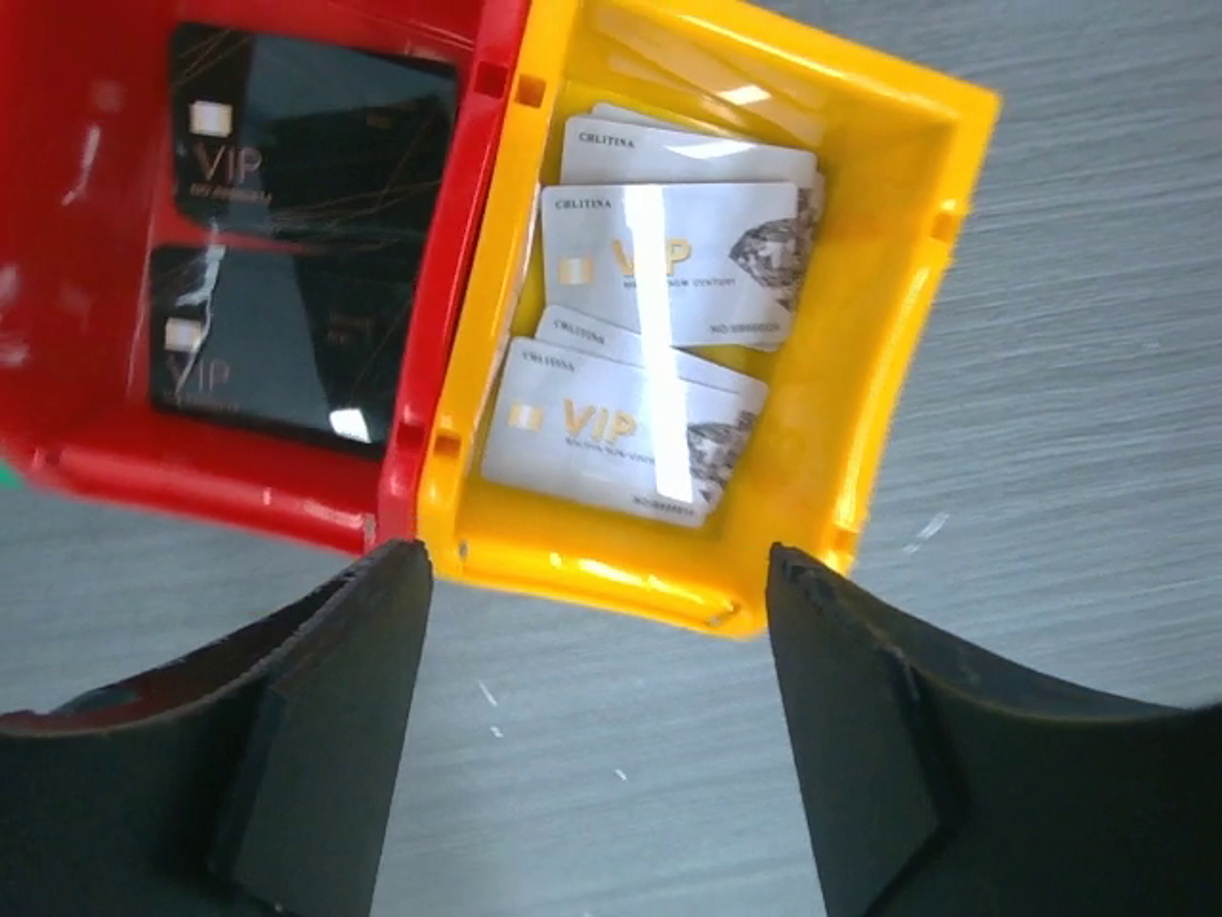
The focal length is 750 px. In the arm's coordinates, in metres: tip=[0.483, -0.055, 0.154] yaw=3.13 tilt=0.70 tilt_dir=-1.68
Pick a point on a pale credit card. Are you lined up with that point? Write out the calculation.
Pale credit card: pixel (690, 266)
Where the gripper would land if lowered vertically: (570, 451)
Error right in the picture ≈ 0.041 m
Error up in the picture ≈ 0.064 m
Picture right, in the arm's axes = (cos(yaw), sin(yaw)) = (cos(3.13), sin(3.13)) = (-1.000, 0.012)
Picture up, in the arm's axes = (-sin(yaw), cos(yaw)) = (-0.012, -1.000)
Move = error right × picture right + error up × picture up = 0.041 × (-1.000, 0.012) + 0.064 × (-0.012, -1.000) = (-0.042, -0.064) m
Goal = tip + move = (0.483, -0.055) + (-0.042, -0.064) = (0.441, -0.119) m
Distance to move = √((-0.042)² + (-0.064)²) = 0.077 m
Lined up (within 0.02 m)? 0.077 ≥ 0.02, so no
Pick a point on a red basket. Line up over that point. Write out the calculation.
Red basket: pixel (86, 209)
Where the gripper would land if lowered vertically: (570, 451)
Error right in the picture ≈ -0.140 m
Error up in the picture ≈ 0.077 m
Picture right, in the arm's axes = (cos(yaw), sin(yaw)) = (cos(3.13), sin(3.13)) = (-1.000, 0.012)
Picture up, in the arm's axes = (-sin(yaw), cos(yaw)) = (-0.012, -1.000)
Move = error right × picture right + error up × picture up = -0.140 × (-1.000, 0.012) + 0.077 × (-0.012, -1.000) = (0.139, -0.079) m
Goal = tip + move = (0.483, -0.055) + (0.139, -0.079) = (0.622, -0.134) m
Distance to move = √(0.139² + (-0.079)²) = 0.160 m
Lined up before the move (within 0.02 m)? 0.160 ≥ 0.02, so no
